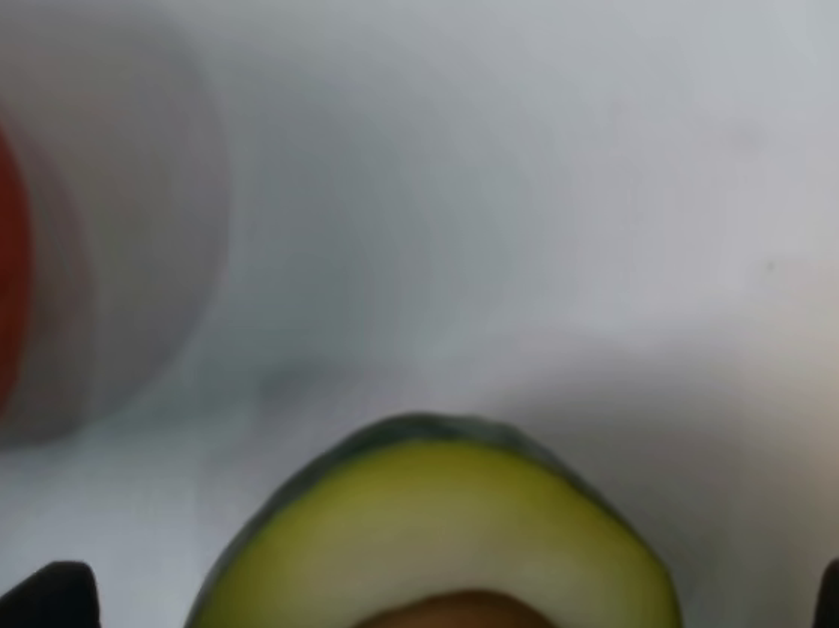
Operator: Estimate depth: the avocado at (432, 513).
Robot: Approximately 10.8 centimetres.
Operator: What horizontal-and-vertical displacement aligns the gripper with the avocado at (432, 513)?
Robot: 0.2 centimetres left and 1.5 centimetres up, then it's aligned.
